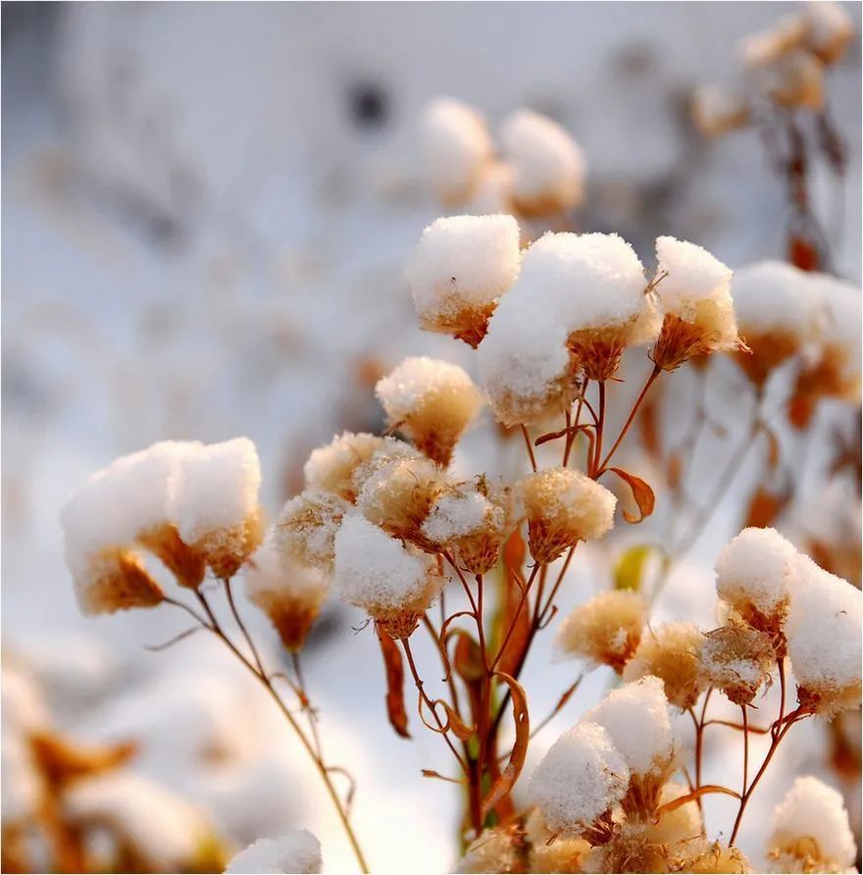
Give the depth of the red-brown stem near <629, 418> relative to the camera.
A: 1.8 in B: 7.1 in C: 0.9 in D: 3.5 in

B

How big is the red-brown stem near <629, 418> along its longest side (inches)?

0.7 in

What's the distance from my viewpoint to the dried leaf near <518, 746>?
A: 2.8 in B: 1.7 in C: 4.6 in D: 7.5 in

D

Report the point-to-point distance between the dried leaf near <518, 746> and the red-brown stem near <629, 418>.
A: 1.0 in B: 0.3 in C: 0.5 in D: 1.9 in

D

